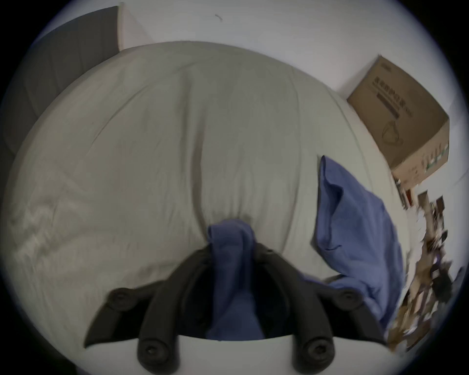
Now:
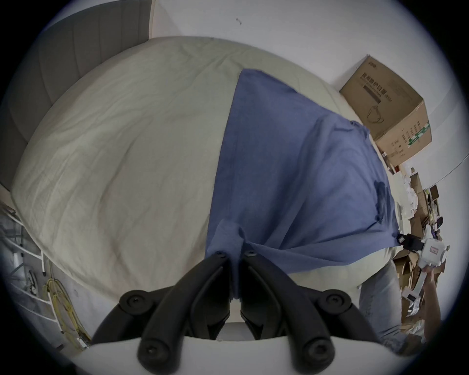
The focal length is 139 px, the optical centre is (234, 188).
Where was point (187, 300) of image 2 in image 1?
on the gripper
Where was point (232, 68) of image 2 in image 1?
[171, 94]
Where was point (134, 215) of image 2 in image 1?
out of view
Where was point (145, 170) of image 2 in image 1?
out of view
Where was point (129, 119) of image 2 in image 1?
out of view
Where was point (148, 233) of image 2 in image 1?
out of view
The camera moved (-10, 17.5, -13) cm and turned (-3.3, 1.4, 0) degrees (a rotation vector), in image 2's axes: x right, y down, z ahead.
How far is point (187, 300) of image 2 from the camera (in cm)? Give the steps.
Same point in image 1: it moves with the camera, so can't triangulate
Depth by eye ≈ 4.6 cm
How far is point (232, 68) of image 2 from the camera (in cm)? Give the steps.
Same point in image 1: (171, 94)
Lens distortion: too large to triangulate
Depth by eye ≈ 29.5 cm
